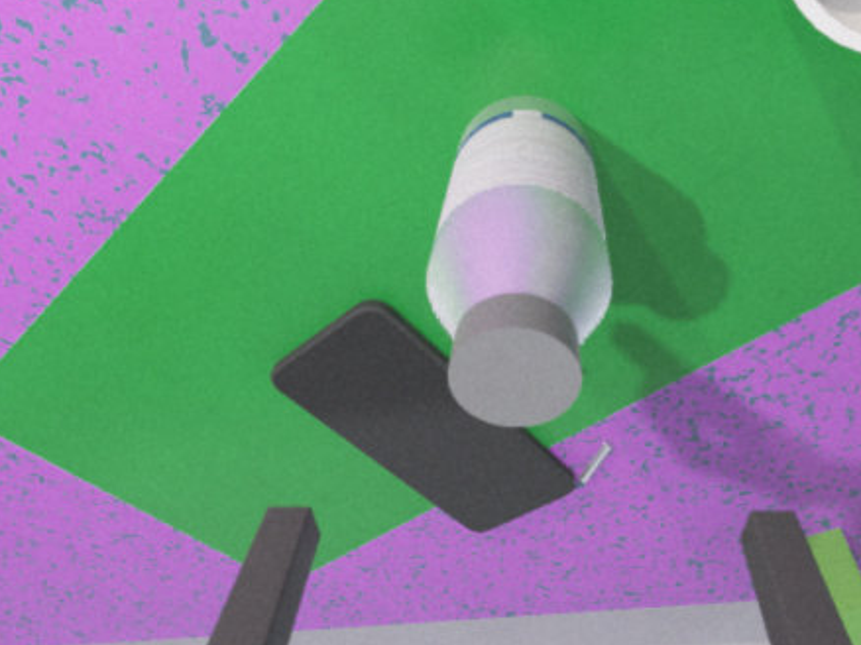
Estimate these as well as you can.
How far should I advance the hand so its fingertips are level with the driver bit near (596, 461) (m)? 0.149 m.
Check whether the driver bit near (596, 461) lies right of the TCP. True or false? True.
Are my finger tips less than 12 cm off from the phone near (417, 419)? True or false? False.
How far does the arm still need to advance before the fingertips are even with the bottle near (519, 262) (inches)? 2.3 in.
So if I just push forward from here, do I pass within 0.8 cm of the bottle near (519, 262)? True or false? False.
